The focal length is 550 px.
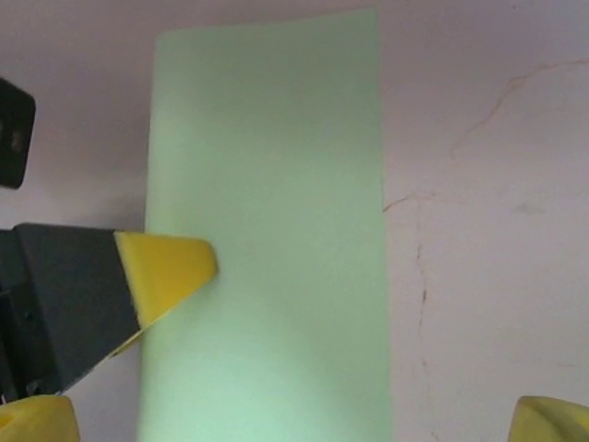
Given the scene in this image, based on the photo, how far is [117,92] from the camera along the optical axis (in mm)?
309

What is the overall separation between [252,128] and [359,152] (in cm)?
5.4

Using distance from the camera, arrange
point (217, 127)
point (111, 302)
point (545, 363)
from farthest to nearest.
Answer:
point (217, 127)
point (111, 302)
point (545, 363)

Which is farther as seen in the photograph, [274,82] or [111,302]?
[274,82]

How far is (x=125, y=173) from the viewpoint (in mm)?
302

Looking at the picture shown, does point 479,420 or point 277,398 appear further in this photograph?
point 277,398

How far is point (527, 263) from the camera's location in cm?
16.9

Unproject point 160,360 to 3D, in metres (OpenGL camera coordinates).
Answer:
(-0.057, -0.059, -0.230)

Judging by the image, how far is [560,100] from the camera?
6.45 inches

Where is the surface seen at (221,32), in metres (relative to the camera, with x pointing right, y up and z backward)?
(-0.034, 0.088, -0.255)

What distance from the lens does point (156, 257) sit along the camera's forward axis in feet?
0.643

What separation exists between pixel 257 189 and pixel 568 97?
119 millimetres

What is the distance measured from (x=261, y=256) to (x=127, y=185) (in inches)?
4.65

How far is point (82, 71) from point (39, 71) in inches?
2.27

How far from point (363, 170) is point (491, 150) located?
4.7 cm

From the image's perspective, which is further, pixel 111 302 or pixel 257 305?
pixel 257 305

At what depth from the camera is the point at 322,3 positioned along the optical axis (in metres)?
0.220

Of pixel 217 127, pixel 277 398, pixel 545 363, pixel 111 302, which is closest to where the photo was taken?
pixel 545 363

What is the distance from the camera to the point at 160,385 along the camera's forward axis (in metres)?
0.229

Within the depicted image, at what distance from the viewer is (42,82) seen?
365 millimetres

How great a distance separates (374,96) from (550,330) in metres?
0.101

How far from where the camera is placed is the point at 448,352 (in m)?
0.184

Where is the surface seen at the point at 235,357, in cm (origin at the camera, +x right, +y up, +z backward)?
(-2.4, -5.6, -22.3)
